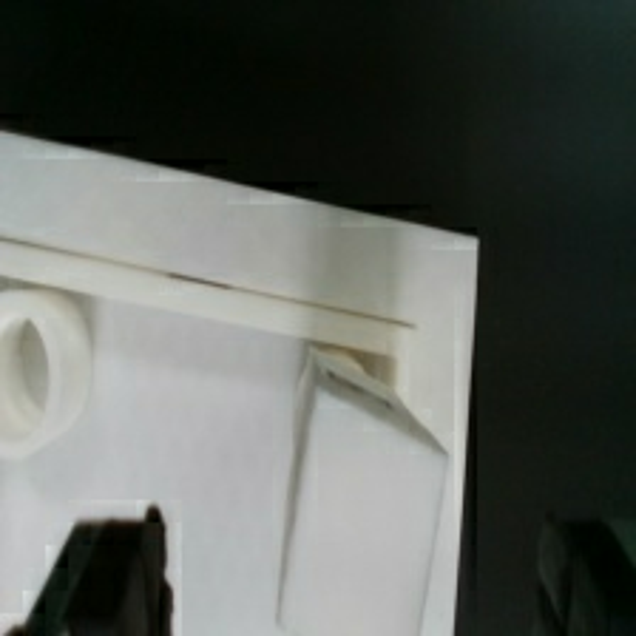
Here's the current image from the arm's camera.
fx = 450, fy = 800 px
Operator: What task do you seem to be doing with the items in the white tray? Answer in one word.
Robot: Picking
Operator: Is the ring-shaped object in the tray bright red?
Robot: No, the ring-shaped object is white.
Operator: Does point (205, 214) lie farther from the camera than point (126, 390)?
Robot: no
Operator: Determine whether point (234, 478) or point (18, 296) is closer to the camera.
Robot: point (18, 296)
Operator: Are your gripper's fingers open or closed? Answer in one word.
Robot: Open
